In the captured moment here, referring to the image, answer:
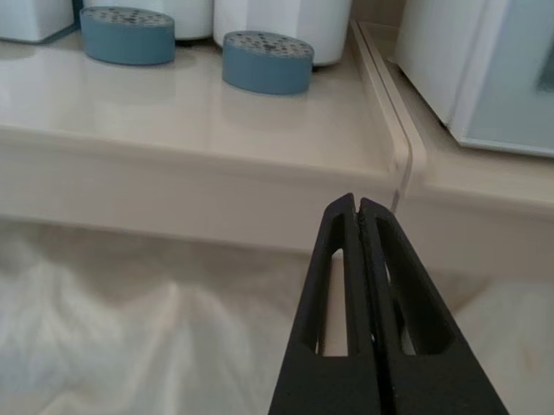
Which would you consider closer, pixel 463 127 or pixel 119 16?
pixel 463 127

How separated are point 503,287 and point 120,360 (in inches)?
22.15

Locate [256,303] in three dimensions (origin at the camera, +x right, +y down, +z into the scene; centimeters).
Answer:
(-2.8, 14.4, 72.6)

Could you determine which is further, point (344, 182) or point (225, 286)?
point (225, 286)

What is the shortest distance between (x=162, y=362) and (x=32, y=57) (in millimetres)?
441

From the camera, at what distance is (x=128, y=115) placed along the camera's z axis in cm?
51.0

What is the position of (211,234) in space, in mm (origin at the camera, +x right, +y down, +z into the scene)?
(-66, 27, 503)

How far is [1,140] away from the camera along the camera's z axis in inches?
18.12

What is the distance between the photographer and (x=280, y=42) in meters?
0.653

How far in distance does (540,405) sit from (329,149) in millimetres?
568

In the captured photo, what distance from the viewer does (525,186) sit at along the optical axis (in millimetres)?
479

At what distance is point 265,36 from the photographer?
0.670m

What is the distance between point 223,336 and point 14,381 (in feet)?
1.080

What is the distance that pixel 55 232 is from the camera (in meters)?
0.752

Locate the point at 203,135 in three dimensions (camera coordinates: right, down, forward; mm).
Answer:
(-70, -71, 487)

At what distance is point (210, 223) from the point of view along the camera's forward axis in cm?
49.8

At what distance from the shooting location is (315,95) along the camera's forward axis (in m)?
0.632

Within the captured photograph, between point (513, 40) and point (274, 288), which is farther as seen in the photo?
point (274, 288)

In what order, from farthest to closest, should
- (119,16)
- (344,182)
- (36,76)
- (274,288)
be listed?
1. (274,288)
2. (119,16)
3. (36,76)
4. (344,182)

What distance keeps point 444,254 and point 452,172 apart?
0.087 meters

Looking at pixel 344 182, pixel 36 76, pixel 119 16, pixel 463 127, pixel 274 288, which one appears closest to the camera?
pixel 344 182

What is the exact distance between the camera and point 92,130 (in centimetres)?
46.9

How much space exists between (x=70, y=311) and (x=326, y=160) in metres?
0.460
